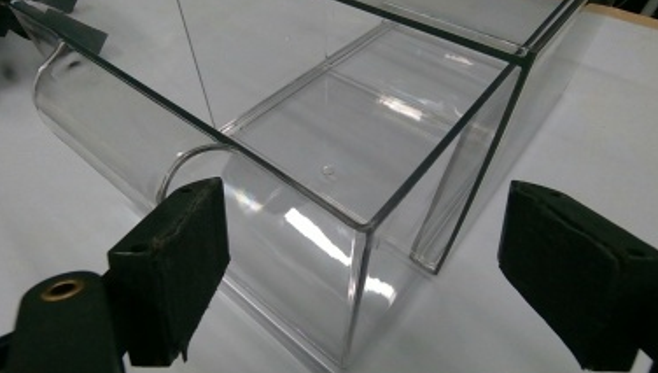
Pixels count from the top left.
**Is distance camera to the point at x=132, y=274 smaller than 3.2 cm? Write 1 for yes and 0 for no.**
0

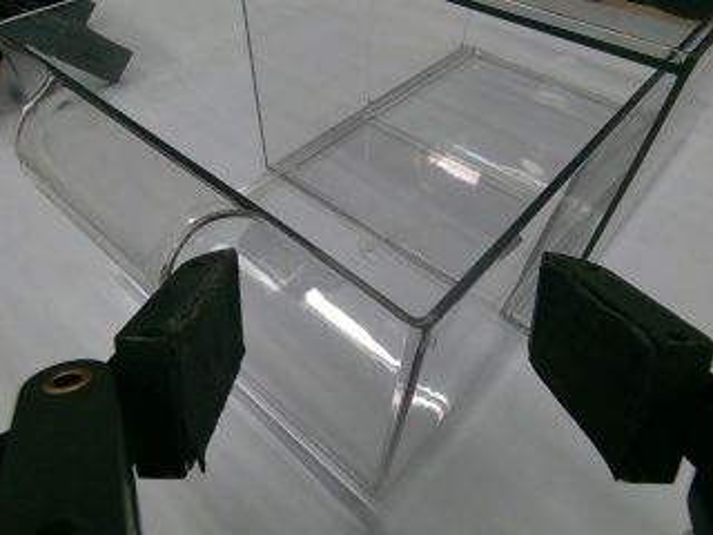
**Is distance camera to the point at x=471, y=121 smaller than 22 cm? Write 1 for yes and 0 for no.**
0

